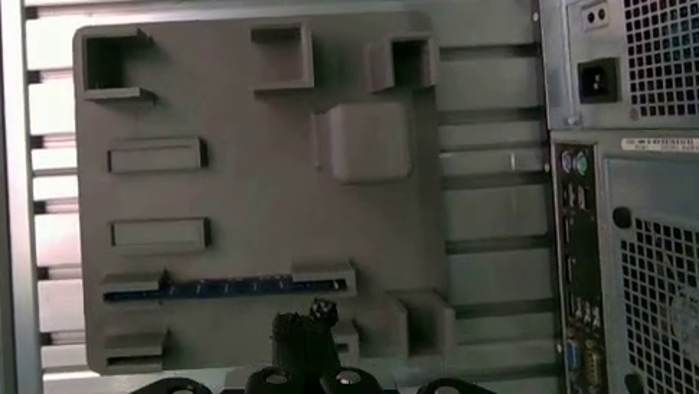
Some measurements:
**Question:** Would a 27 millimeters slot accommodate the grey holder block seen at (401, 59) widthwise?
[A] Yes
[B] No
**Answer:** [B]

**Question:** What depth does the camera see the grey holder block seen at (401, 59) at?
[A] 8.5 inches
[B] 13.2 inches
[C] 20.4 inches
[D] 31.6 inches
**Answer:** [B]

